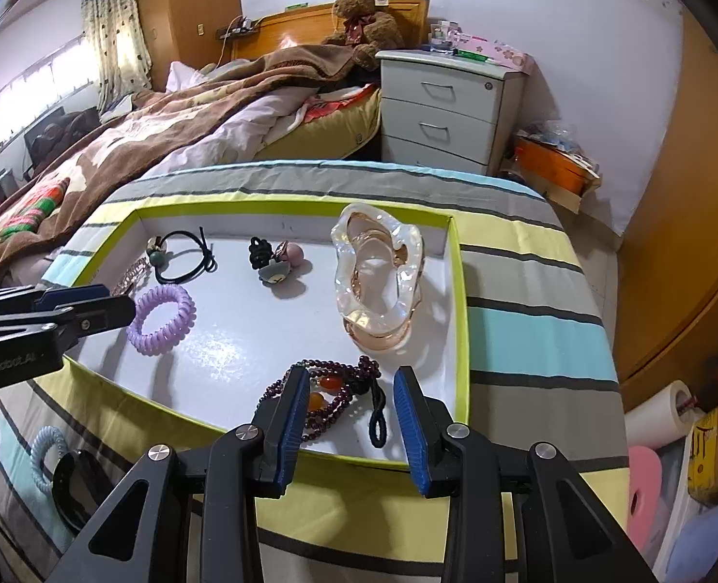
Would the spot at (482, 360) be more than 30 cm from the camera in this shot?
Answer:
no
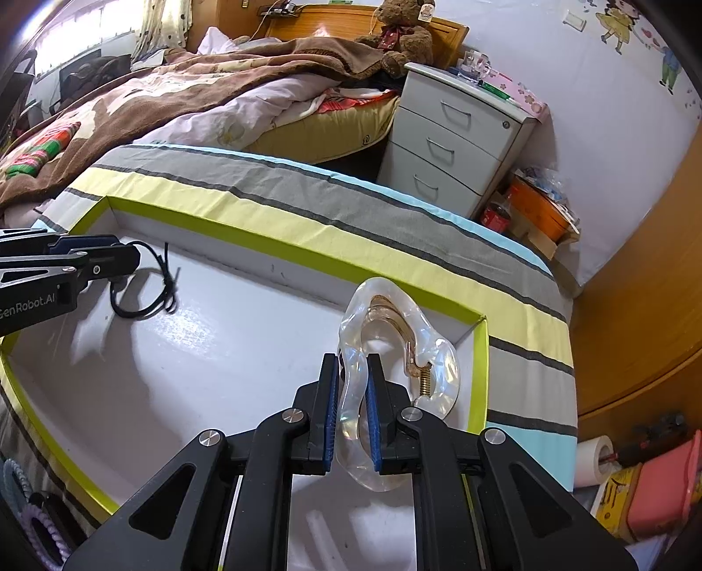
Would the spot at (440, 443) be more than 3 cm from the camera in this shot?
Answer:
yes
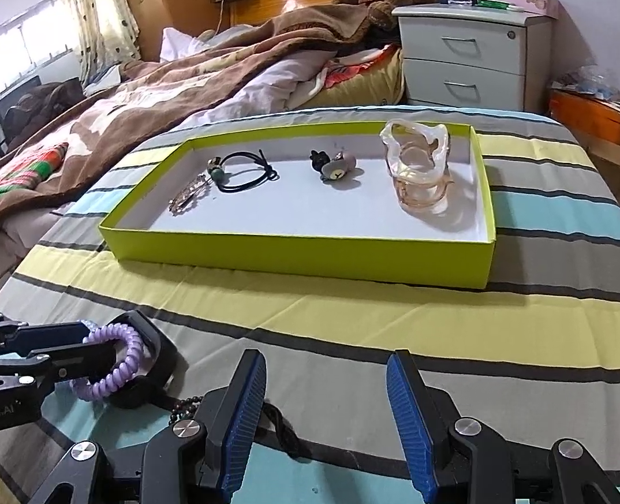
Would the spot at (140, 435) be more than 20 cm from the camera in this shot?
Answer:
no
